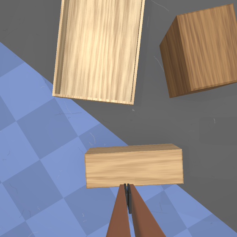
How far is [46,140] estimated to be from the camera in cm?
23.2

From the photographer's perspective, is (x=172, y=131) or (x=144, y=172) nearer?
(x=144, y=172)

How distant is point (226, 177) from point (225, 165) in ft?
0.044

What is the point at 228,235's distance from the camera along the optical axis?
23.2cm

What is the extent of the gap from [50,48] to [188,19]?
154 millimetres

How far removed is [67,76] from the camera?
22.6 centimetres

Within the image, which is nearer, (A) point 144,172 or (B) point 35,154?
(A) point 144,172

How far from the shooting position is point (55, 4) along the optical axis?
0.227 metres

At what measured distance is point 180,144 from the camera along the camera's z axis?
0.753ft

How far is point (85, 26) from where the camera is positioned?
225 millimetres

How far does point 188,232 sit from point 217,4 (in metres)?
0.270

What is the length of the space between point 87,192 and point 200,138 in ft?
0.484

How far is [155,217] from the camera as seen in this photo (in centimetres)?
23.2

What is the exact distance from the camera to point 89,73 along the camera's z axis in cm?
22.6

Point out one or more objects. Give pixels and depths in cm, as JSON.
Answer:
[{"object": "tray", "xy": [98, 50], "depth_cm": 22.5}, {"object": "block", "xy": [200, 51], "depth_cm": 15.5}]

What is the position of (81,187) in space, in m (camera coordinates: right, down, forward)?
(-0.044, 0.082, 0.232)

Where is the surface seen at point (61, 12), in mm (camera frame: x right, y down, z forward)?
(-61, -112, 207)
